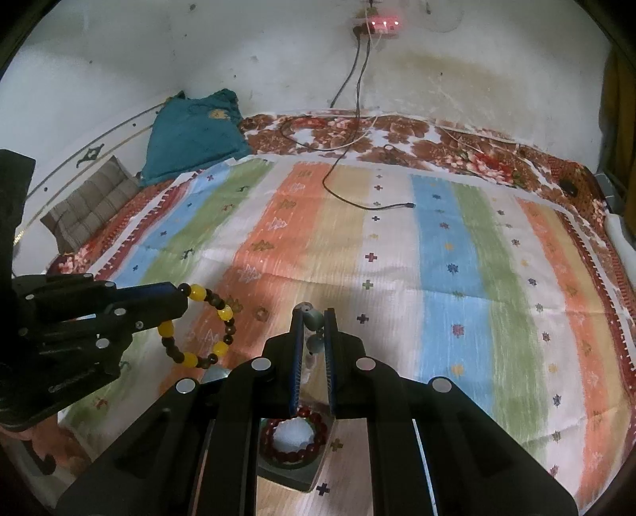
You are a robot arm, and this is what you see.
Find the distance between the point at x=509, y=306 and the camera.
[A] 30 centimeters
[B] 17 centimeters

A

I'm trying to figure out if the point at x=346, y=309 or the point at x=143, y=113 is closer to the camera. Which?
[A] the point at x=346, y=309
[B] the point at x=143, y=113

A

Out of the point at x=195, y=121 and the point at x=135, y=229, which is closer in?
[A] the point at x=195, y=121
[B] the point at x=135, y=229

B

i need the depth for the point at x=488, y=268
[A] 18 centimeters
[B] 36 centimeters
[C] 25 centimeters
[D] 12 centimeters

B

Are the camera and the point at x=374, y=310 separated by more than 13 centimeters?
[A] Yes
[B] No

A

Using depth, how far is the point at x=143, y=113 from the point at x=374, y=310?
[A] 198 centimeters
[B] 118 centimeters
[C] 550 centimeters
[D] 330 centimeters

B

